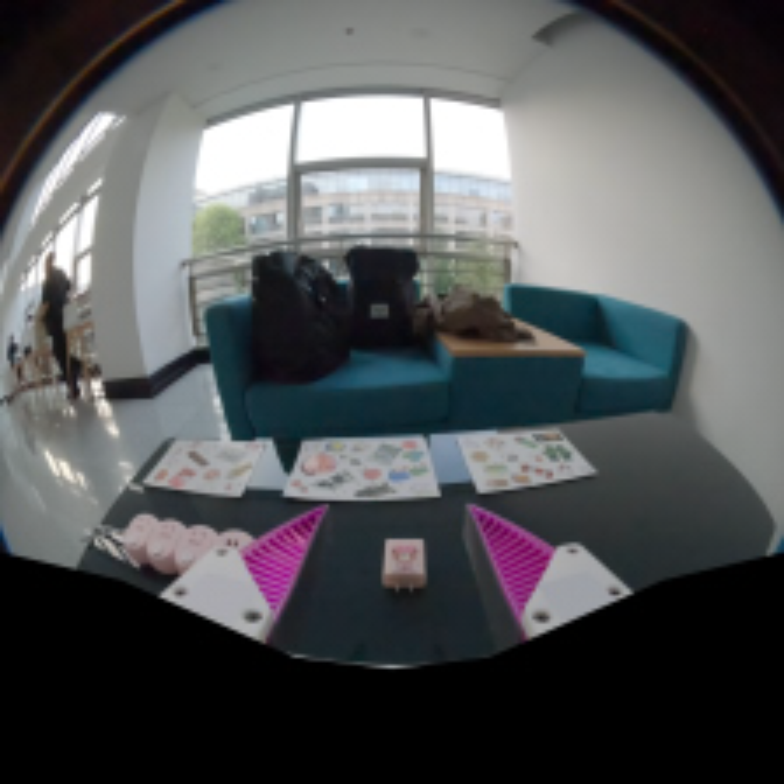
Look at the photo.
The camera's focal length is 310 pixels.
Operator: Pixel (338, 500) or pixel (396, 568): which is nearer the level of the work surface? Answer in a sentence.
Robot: Of pixel (338, 500) and pixel (396, 568), pixel (338, 500) is lower.
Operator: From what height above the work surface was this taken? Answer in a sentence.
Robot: The camera is 0.281m above the work surface.
